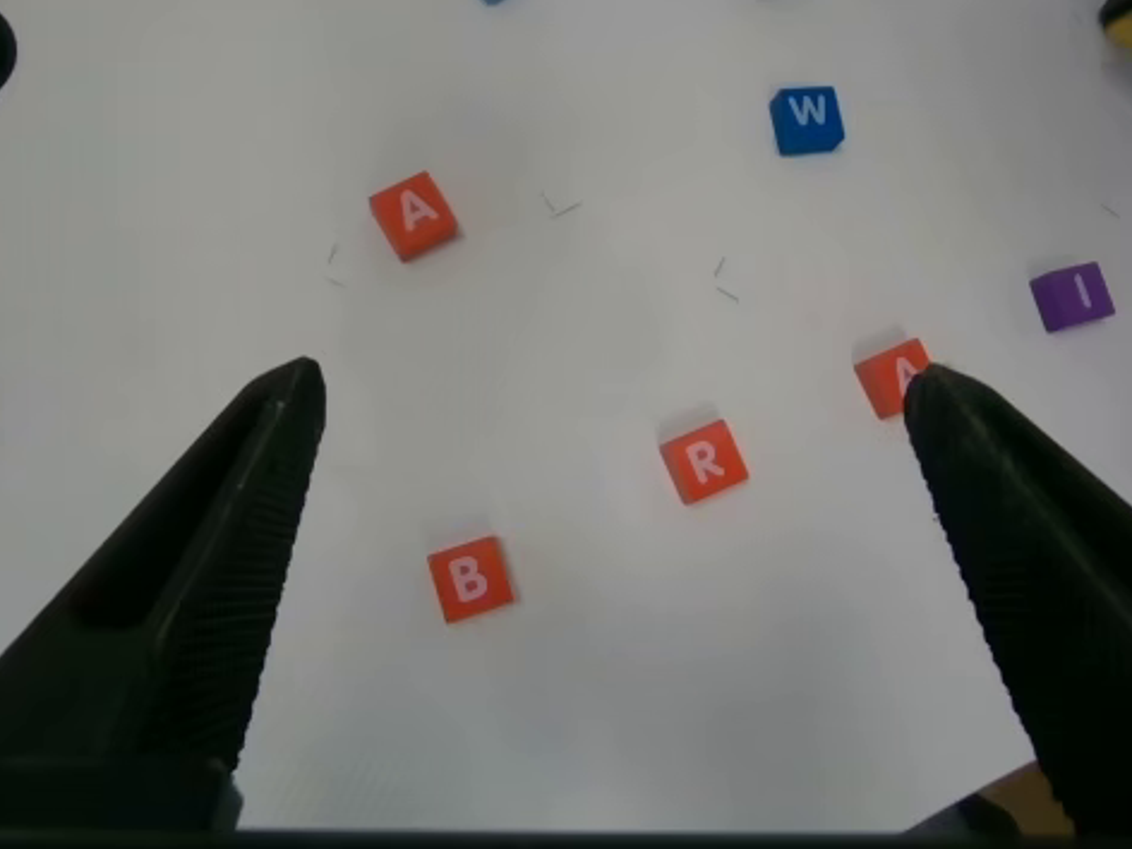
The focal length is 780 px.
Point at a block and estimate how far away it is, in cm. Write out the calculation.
Location: (411, 212)
Edges: (398, 185), (431, 247)
Size in pixels = √((431 - 398)² + (247 - 185)²) = 70 px
Physical size ≈ 3.1 cm
Depth = focal length × physical size / size in pixels = 780 × 3.1 / 70 = 34.5 cm
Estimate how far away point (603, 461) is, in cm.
35.5
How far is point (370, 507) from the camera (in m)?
0.336
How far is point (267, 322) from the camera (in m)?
0.344
